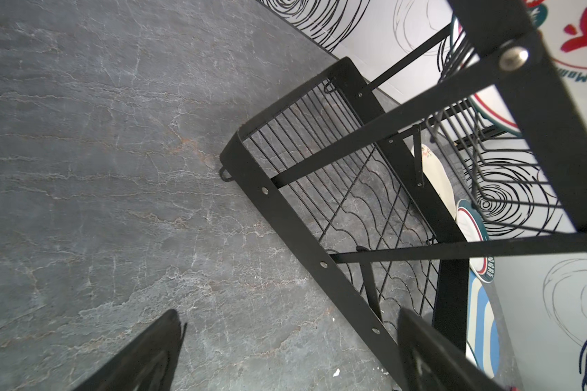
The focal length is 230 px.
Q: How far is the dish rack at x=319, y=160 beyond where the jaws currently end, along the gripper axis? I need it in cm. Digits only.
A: 9.9
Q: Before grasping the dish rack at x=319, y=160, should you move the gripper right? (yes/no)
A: Yes.
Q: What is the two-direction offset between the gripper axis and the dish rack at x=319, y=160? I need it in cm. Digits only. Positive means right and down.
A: 2.3, -2.8
